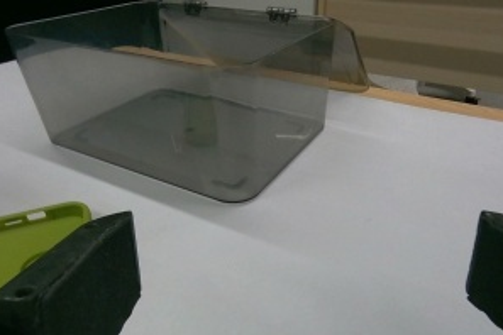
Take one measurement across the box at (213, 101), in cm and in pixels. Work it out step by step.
Actual size ≈ 25.2 cm
Endpoints: (30, 87), (324, 110)
Apparent size = sqrt((324 - 30)^2 + (110 - 87)^2) = 295 px
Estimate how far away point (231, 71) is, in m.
0.209
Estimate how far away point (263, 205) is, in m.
0.264
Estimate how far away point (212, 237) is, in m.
0.237
